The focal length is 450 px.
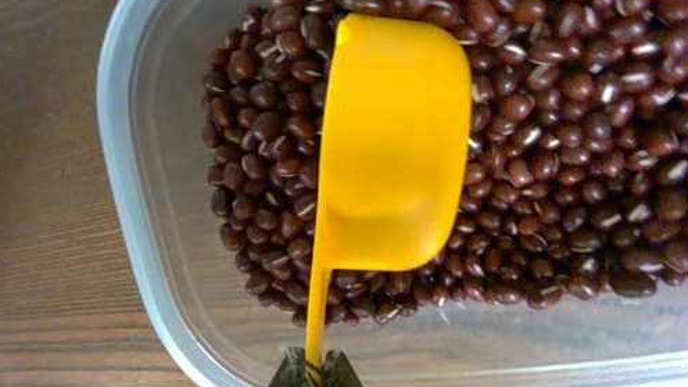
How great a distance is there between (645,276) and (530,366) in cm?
6.2

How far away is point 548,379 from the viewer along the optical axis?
6.06 inches

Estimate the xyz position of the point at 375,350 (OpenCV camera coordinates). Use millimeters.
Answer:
(12, 60, 170)

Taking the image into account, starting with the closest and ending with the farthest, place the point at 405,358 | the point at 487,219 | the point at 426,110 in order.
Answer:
the point at 426,110 < the point at 487,219 < the point at 405,358

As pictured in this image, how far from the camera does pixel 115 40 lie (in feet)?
0.34

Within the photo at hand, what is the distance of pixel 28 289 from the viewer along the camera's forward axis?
0.718ft

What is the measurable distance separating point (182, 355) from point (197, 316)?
0.297 feet

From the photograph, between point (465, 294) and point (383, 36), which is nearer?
point (383, 36)

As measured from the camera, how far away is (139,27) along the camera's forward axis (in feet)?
0.34

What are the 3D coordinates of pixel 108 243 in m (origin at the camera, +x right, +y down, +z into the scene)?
(-0.109, 0.023, 0.202)

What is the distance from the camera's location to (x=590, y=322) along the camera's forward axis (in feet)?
0.49

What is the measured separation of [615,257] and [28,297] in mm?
254

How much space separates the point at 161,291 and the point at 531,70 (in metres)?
0.10

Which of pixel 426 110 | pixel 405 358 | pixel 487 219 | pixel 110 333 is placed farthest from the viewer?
pixel 110 333

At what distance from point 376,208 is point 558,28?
0.06 meters

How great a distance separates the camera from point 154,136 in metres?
0.19

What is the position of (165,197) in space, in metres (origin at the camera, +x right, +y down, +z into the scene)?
(-0.078, 0.002, 0.192)

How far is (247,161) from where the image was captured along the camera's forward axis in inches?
4.66

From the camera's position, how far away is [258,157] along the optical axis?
118 millimetres

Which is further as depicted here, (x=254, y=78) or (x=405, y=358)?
(x=405, y=358)

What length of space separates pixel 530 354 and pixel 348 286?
0.07 metres

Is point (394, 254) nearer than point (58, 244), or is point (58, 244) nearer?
point (394, 254)

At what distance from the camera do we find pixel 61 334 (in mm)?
215
